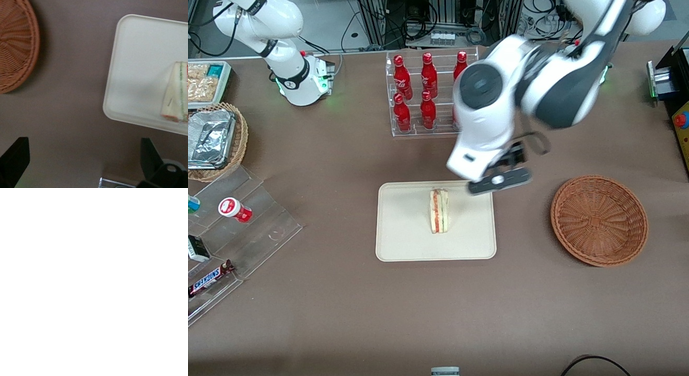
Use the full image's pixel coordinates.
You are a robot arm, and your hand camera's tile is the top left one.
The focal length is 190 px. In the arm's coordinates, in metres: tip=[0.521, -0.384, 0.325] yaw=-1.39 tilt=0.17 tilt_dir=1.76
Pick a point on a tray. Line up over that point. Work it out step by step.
Tray: pixel (148, 52)
Going straight down, the gripper lands at: (116, 78)
Gap right in the image: about 0.075 m
Gap up in the image: about 0.066 m
Image right, in the arm's axes = (cos(yaw), sin(yaw)) = (cos(-1.39), sin(-1.39)) = (0.180, -0.984)
Image up, in the arm's axes = (-sin(yaw), cos(yaw)) = (0.984, 0.180)
Move = gap right * image right + gap up * image up = 0.075 * (0.180, -0.984) + 0.066 * (0.984, 0.180) = (0.078, -0.062) m
Goal = tip + move = (0.521, -0.384) + (0.078, -0.062) = (0.599, -0.446) m
Length of the move = sqrt(0.078^2 + (-0.062)^2) = 0.100 m
Already lined up (within 0.02 m)? 0.100 >= 0.02, so no
